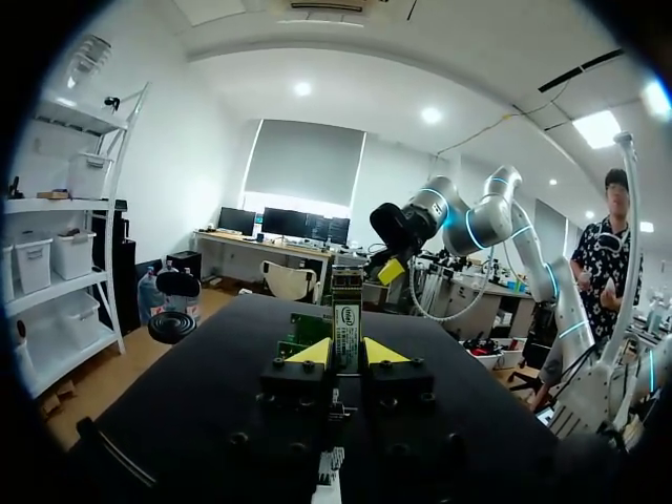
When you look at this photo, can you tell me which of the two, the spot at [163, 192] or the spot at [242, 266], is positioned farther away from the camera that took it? the spot at [242, 266]
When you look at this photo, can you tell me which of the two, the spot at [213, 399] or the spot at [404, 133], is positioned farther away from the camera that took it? the spot at [404, 133]
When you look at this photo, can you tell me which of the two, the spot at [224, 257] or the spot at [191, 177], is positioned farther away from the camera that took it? the spot at [224, 257]
